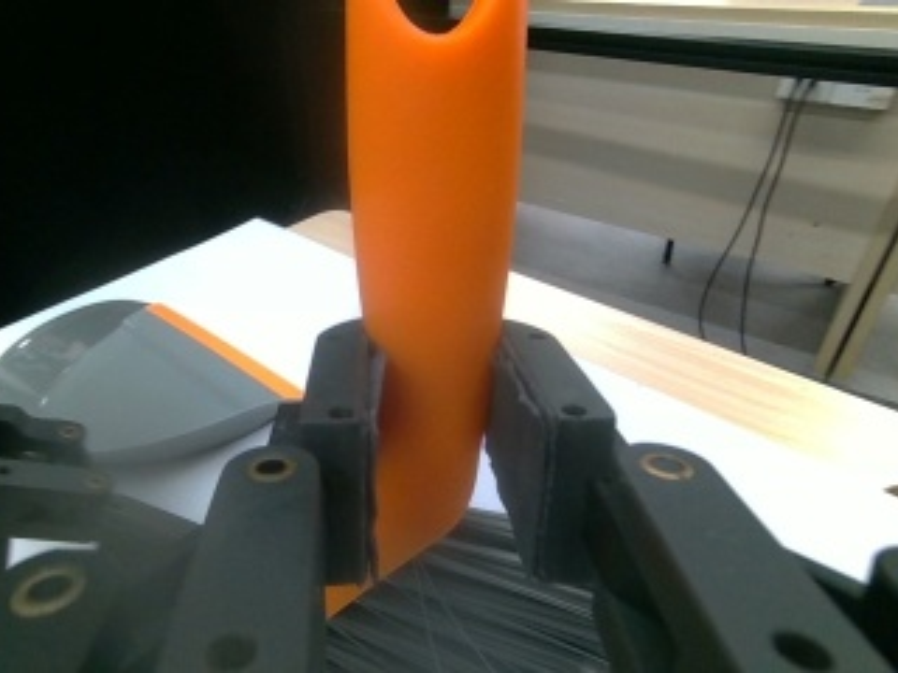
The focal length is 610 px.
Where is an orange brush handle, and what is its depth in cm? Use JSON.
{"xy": [436, 85], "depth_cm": 7.6}
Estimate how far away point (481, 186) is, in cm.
8.2
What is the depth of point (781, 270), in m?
1.653
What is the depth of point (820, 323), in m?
1.455
